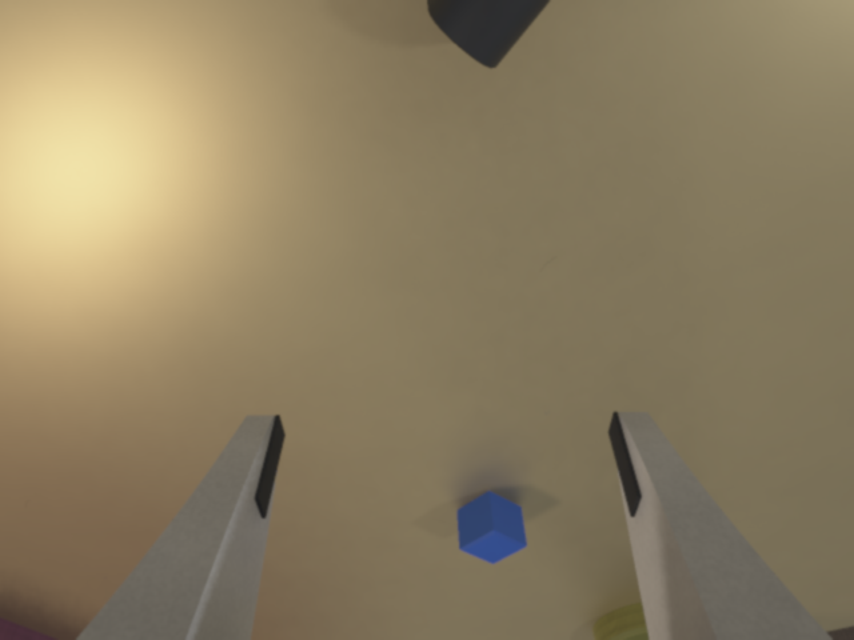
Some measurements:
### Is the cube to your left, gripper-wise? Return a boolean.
false

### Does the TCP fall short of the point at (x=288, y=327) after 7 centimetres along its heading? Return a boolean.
true

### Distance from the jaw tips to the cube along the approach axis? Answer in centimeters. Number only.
8.8

